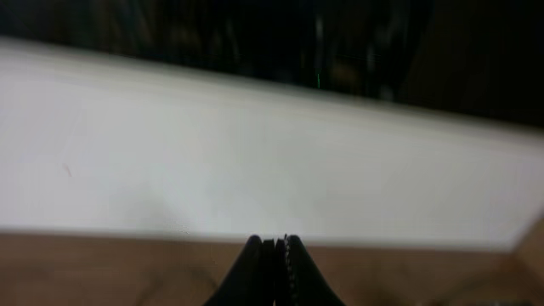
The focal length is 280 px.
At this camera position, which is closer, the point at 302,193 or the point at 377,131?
the point at 377,131

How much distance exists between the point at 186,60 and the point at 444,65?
0.60 metres

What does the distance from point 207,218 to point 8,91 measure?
0.42 meters

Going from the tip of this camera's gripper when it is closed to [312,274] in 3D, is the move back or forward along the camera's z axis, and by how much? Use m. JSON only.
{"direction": "back", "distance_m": 0.028}

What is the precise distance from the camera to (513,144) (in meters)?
0.69

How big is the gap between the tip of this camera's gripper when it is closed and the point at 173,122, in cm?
46.0

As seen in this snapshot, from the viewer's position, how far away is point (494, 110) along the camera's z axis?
749 mm

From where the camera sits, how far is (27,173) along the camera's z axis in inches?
20.22

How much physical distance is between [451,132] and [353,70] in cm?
26.9

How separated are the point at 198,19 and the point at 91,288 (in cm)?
53.3

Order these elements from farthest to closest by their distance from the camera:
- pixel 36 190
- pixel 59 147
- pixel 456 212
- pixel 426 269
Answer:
1. pixel 456 212
2. pixel 426 269
3. pixel 36 190
4. pixel 59 147

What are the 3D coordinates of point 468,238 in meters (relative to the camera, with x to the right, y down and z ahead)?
(0.623, 0.272, 0.875)

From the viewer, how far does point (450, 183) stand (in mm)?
724

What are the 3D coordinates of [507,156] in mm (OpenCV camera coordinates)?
(603, 9, 707)

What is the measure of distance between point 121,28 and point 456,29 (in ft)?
2.33

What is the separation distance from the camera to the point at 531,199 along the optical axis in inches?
32.49

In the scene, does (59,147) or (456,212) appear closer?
(59,147)

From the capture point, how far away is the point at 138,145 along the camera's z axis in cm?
52.1

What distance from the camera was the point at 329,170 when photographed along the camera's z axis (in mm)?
631

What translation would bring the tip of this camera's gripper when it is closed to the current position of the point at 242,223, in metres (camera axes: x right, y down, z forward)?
(-0.076, 0.137, 0.580)

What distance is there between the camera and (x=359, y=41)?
1.973 feet

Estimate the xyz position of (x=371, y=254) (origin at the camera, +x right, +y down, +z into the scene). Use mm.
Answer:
(257, 266, 723)

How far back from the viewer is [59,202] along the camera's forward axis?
1.832ft

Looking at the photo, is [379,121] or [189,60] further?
[379,121]

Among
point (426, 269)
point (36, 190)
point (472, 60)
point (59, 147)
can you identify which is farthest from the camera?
point (426, 269)

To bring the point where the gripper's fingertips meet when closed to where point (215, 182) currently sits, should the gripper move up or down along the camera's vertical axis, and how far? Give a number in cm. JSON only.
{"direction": "down", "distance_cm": 2.9}

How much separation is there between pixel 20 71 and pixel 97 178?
0.22 m
